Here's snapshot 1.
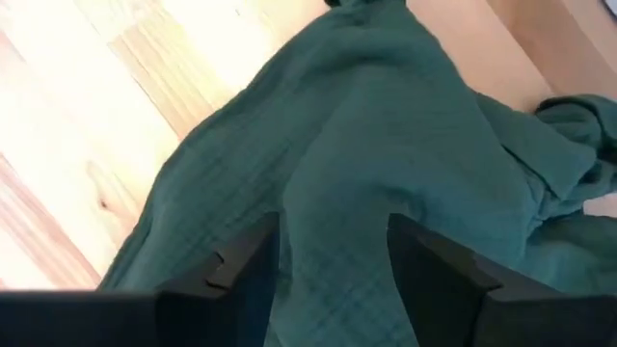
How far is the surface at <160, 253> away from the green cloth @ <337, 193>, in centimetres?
10.6 cm.

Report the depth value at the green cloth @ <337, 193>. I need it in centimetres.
14.8 cm.

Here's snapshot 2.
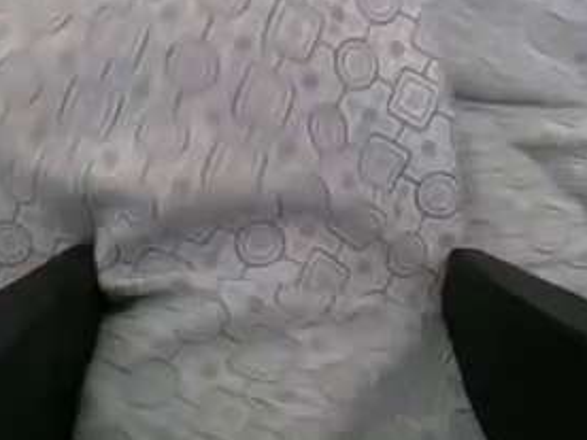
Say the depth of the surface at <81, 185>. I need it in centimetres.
9.9 cm.

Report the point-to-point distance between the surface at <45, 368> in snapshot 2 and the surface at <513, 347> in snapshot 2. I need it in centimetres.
5.7 cm.

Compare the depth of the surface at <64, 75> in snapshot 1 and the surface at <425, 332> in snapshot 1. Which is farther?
The surface at <64, 75> in snapshot 1.

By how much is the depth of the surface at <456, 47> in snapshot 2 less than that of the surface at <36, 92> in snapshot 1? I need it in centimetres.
8.3 cm.

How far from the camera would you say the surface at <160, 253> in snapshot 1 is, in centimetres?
17.4 cm.

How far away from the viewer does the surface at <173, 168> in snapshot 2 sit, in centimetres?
10.0 cm.

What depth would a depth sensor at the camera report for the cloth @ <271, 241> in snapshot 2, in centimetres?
10.4 cm.

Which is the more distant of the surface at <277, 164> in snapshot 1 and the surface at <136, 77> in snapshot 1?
The surface at <136, 77> in snapshot 1.

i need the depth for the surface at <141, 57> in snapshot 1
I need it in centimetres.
21.2 cm.

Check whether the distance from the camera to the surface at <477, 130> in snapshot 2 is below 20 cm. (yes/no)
Yes.

